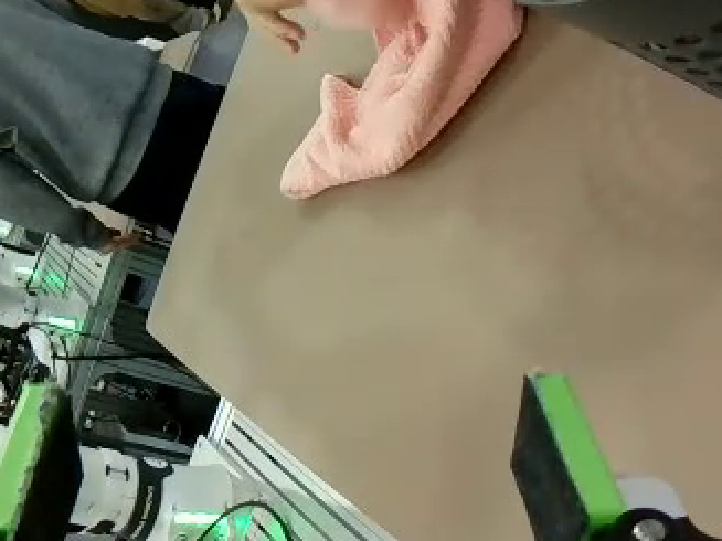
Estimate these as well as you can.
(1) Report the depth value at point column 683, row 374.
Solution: Close to 460 millimetres.
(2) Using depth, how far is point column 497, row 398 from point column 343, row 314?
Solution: Looks like 239 millimetres.
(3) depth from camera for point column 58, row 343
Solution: Depth: 2085 millimetres.
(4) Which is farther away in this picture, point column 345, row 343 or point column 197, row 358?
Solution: Point column 197, row 358 is deeper.
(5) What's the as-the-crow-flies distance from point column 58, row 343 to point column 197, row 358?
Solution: Best guess: 1222 millimetres.
